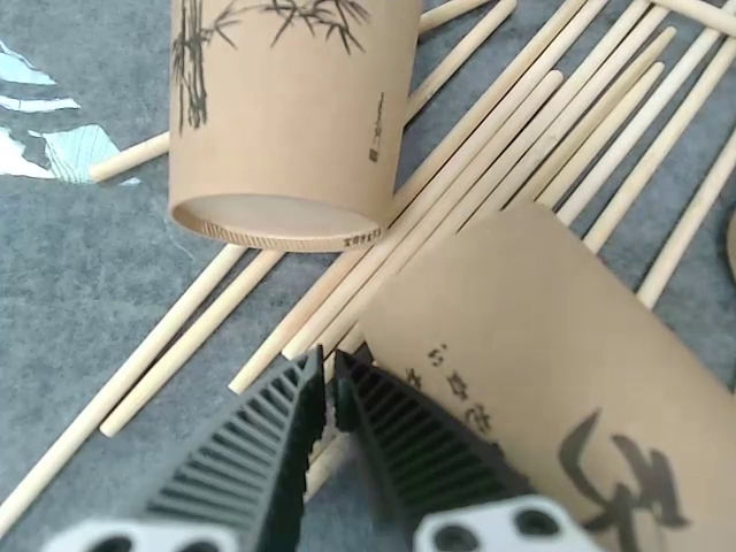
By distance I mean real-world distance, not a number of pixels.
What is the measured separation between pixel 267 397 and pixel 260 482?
2.6 centimetres

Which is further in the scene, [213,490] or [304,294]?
[304,294]

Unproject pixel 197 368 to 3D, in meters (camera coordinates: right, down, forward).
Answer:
(-0.042, 0.026, 0.137)

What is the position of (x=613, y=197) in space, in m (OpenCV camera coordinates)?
(0.070, -0.020, 0.145)

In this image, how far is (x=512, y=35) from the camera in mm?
158

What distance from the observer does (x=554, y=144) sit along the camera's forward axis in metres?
0.15

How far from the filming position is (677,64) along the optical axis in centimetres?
15.1

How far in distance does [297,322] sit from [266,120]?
0.06m

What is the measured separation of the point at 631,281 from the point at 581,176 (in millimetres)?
32

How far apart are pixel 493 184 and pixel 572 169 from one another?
0.02 meters

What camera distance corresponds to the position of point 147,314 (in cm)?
14.0

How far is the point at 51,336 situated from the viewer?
5.43 inches

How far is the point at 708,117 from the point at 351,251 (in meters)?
0.11

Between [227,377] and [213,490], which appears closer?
[213,490]

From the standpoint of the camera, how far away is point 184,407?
13.6cm

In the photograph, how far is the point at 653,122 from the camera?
0.15m

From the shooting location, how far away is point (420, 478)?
8.6cm

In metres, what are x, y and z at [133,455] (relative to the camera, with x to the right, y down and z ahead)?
(-0.057, 0.047, 0.133)

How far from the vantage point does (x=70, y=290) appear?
14.0 centimetres

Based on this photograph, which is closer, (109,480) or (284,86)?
(284,86)

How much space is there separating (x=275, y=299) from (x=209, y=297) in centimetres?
1.8
